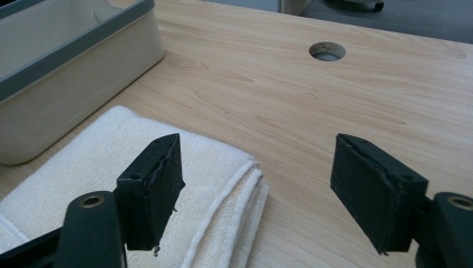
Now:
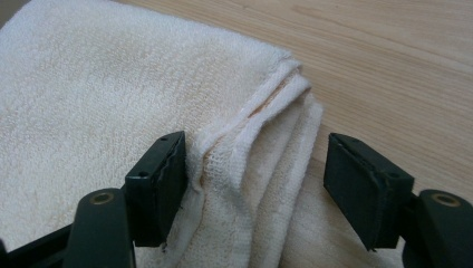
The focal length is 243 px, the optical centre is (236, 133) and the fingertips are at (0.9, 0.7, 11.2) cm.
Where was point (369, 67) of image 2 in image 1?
[300, 161]
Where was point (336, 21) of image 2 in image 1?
[282, 129]
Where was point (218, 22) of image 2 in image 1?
[210, 125]
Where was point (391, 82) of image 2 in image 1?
[311, 171]
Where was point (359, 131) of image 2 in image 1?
[291, 201]
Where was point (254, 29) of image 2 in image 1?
[233, 130]
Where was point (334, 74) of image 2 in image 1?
[279, 164]
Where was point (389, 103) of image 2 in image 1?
[309, 184]
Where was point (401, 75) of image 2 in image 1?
[316, 167]
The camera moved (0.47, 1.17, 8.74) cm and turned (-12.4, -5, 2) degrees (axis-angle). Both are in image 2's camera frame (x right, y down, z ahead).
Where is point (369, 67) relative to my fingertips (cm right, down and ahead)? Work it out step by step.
Match in image 1: (300, 161)
Lens distortion: small
Corrected for the turn = (300, 161) rotated by (12.4, 5, -2) degrees = (323, 106)
Shift in x = 323 − 369 = -46 px
Pixels from centre = 323 − 236 = 87 px
Depth = (focal length × move right − pixels from centre × move ahead) / shift = (243 × 0.47 − 87 × 8.74) / (-46) = (114.21 − 760.38) / (-46) = -646.17 / (-46) = 14.0 cm
Right of the camera = (x − centre x) × depth / focal length = (369 − 236) × 14.0 / 243 = 7.7 cm
Down from the camera = (y − centre y) × depth / focal length = (67 − 133) × 14.0 / 243 = -3.8 cm
Offset = (right, down, depth) − fingertips = (7.7, -3.8, 14.0) − (0.9, 0.7, 11.2) = (6.8, -4.5, 2.8) cm
Between the fingers? no
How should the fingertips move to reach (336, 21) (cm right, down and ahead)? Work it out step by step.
Match in image 1: (282, 129)
Lens distortion: small
Corrected for the turn = (282, 129) rotated by (12.4, 5, -2) degrees = (305, 73)
Shift in y = 73 − 21 = 52 px
Pixels from centre = 73 − 133 = -60 px
Depth = (focal length × move down − pixels from centre × move ahead) / shift = (243 × 1.17 − (-60) × 8.74) / 52 = (284.31 − (-524.4)) / 52 = 808.71 / 52 = 15.6 cm
Right of the camera = (x − centre x) × depth / focal length = (336 − 236) × 15.6 / 243 = 6.4 cm
Down from the camera = (y − centre y) × depth / focal length = (21 − 133) × 15.6 / 243 = -7.2 cm
Offset = (right, down, depth) − fingertips = (6.4, -7.2, 15.6) − (0.9, 0.7, 11.2) = (5.5, -7.9, 4.4) cm
Between the fingers? no
